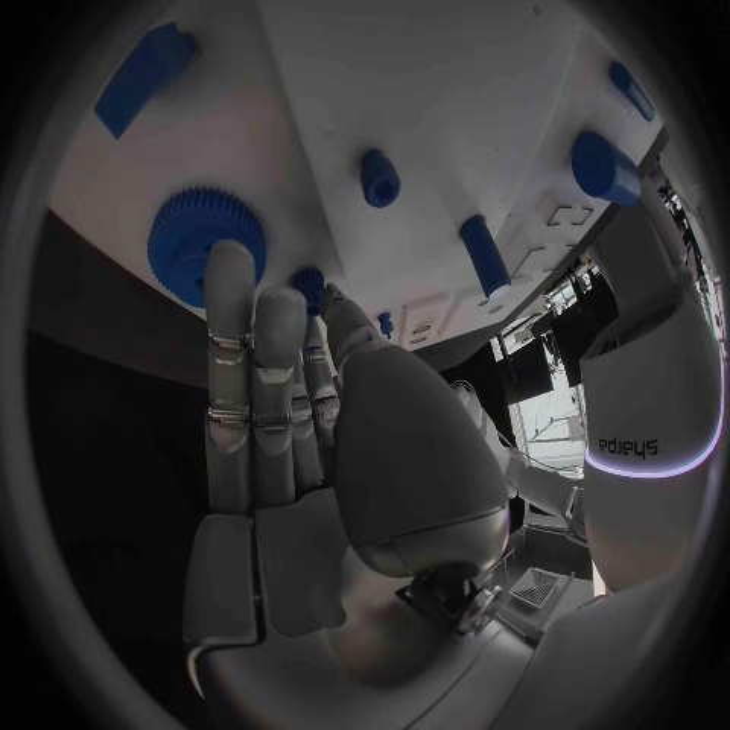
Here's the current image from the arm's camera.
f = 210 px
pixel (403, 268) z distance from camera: 13.0 centimetres
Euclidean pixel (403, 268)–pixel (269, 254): 8.5 centimetres
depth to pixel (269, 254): 10.4 centimetres
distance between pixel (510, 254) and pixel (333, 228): 15.9 centimetres
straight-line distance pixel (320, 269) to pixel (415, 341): 20.2 centimetres
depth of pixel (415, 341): 29.5 centimetres
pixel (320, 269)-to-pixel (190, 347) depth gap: 3.5 centimetres
